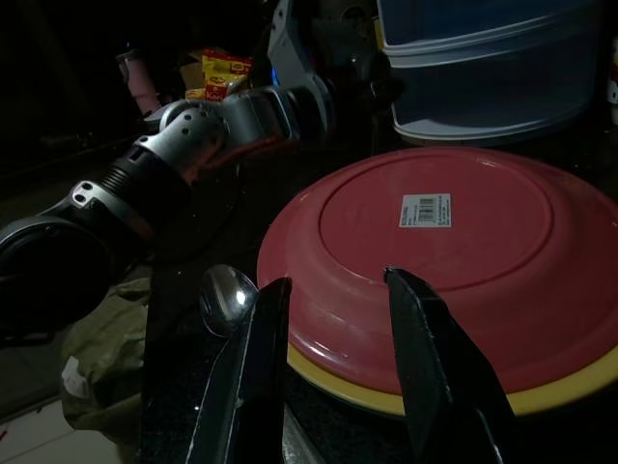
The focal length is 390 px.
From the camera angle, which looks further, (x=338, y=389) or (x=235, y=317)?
(x=235, y=317)

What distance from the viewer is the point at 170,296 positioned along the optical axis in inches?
12.23

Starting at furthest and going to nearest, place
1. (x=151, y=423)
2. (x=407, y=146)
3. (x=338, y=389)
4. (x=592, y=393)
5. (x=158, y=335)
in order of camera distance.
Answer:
(x=407, y=146) → (x=158, y=335) → (x=151, y=423) → (x=338, y=389) → (x=592, y=393)

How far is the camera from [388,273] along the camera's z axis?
10.9 centimetres

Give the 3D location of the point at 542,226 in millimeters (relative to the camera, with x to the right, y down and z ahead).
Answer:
(124, 0, 205)

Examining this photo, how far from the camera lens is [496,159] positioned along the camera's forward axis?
267mm

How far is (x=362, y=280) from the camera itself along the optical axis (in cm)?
20.6

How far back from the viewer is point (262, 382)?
6.9 cm

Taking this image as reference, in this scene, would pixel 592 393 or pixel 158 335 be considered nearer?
pixel 592 393

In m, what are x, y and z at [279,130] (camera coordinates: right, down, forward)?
(-0.023, -0.079, 0.324)

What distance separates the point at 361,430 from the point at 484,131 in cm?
35.6

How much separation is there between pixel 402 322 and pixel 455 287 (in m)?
0.10

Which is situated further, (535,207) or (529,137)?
(529,137)

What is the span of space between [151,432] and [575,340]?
213 millimetres

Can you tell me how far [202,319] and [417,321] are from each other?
222 mm

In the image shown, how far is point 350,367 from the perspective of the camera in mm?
180

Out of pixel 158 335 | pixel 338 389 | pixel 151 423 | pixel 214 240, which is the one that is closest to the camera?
pixel 338 389

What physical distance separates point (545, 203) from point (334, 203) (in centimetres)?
12.9

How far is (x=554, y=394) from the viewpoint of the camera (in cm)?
14.9

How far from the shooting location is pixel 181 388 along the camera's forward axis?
0.23 meters

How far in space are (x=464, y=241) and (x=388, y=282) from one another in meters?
0.12

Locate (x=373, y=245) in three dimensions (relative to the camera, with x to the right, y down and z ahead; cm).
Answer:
(3.9, 1.1, 23.0)

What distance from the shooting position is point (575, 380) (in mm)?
151
